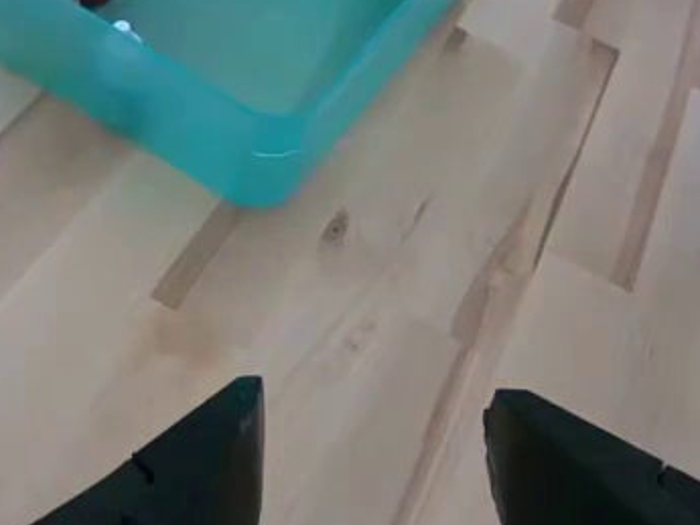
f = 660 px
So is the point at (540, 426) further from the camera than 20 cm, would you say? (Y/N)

N

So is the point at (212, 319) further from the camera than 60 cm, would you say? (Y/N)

N

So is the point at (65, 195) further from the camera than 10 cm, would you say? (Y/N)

Y

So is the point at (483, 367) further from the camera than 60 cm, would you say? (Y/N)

N

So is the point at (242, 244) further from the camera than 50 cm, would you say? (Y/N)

N

